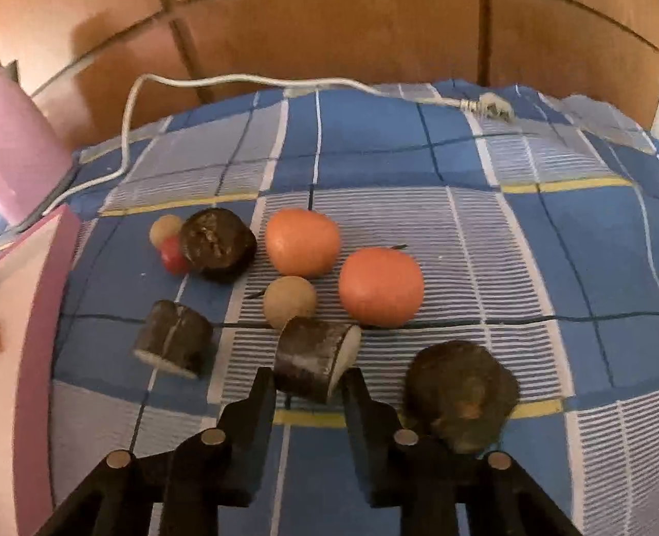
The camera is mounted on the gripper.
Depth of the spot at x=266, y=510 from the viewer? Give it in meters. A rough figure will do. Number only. 0.10
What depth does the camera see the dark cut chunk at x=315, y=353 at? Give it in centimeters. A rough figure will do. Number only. 11
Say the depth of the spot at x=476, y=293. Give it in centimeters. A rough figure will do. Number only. 16
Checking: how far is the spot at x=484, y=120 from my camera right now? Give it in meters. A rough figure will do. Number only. 0.22
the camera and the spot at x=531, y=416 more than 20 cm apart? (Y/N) N
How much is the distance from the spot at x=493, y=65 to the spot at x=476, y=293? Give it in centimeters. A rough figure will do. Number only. 36
